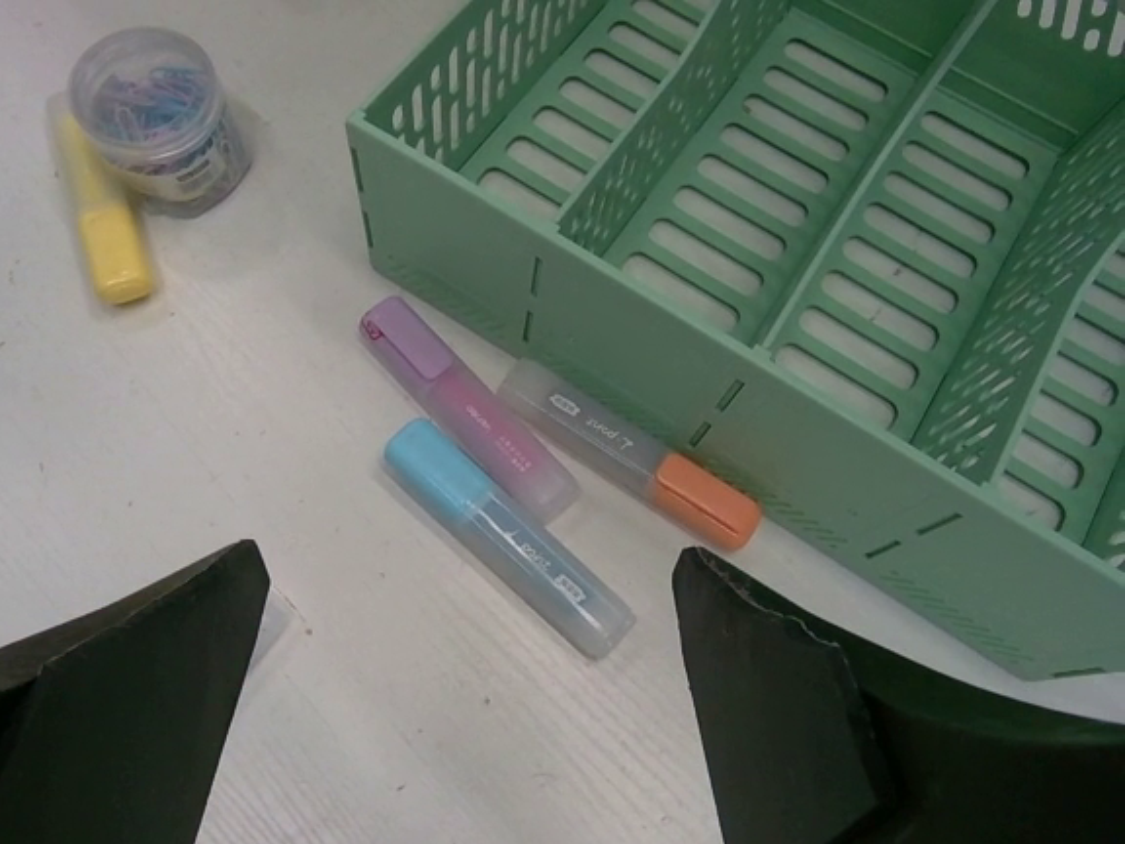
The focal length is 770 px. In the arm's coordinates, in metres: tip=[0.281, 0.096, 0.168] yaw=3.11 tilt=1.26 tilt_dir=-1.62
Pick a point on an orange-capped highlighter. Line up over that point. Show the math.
Orange-capped highlighter: pixel (627, 450)
Going straight down, the gripper lands at: (455, 668)
Offset right in the picture ≈ 0.066 m
Offset up in the picture ≈ 0.085 m
Picture right, in the arm's axes = (cos(yaw), sin(yaw)) = (cos(3.11), sin(3.11)) = (-1.000, 0.032)
Picture up, in the arm's axes = (-sin(yaw), cos(yaw)) = (-0.032, -1.000)
Move = offset right × picture right + offset up × picture up = 0.066 × (-1.000, 0.032) + 0.085 × (-0.032, -1.000) = (-0.069, -0.083) m
New position = tip + move = (0.281, 0.096) + (-0.069, -0.083) = (0.212, 0.013) m
Distance to move = √((-0.069)² + (-0.083)²) = 0.108 m
Lined up before moving (within 0.02 m)? 0.108 ≥ 0.02, so no
